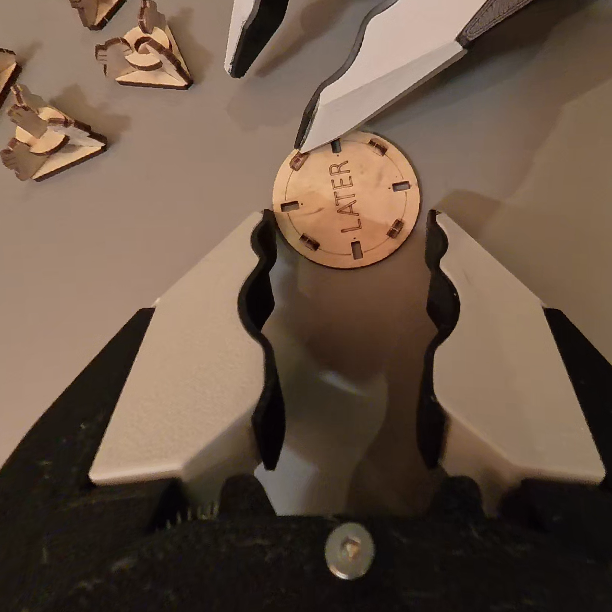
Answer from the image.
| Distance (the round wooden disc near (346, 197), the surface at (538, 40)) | 10.2 centimeters |
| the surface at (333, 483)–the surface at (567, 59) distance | 18.0 centimeters |
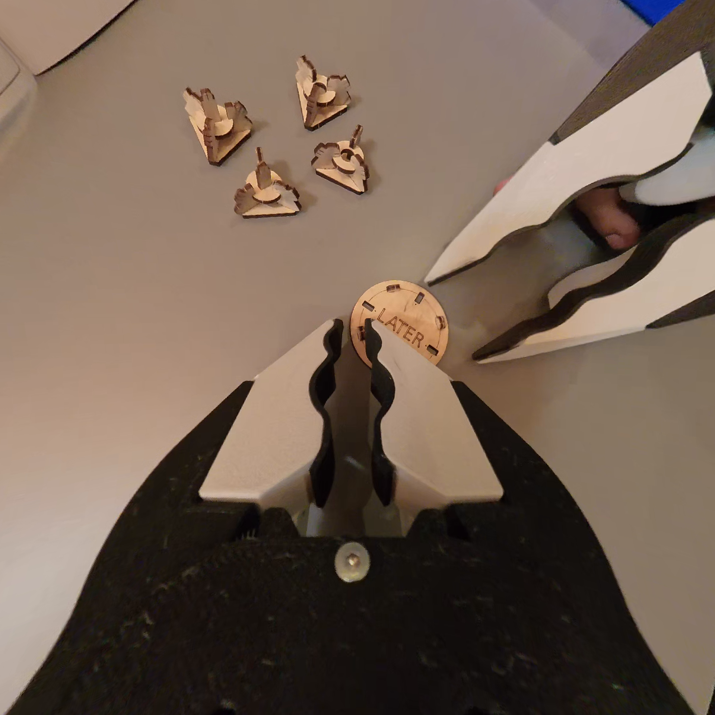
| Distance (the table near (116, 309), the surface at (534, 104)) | 27.8 centimeters |
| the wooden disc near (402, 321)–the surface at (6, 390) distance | 17.6 centimeters |
